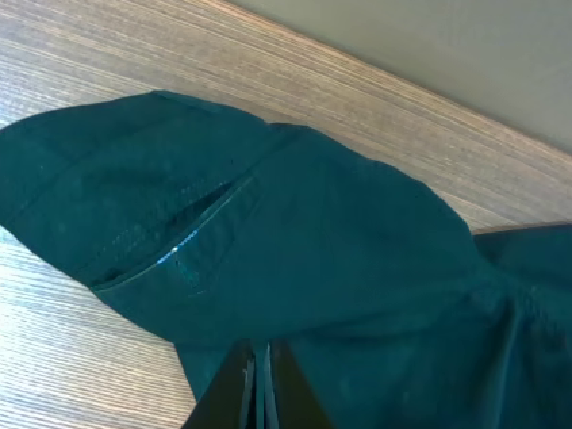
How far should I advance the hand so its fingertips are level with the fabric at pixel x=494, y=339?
6.3 in.

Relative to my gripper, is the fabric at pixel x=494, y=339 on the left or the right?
Right.

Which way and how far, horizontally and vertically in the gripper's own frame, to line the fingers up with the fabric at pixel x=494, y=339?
Right: 6.3 in and down: 5.7 in.

